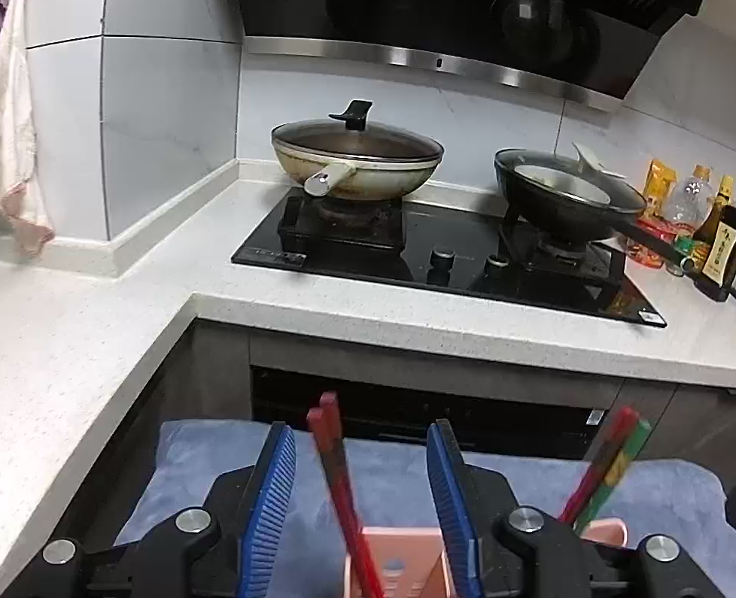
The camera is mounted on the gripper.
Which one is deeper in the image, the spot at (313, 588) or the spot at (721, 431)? The spot at (721, 431).
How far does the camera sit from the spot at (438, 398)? 68.6 centimetres.
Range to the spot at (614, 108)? 91.8 centimetres.
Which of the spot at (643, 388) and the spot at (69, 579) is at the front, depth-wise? The spot at (69, 579).
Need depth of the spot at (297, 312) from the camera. 61.6 centimetres.
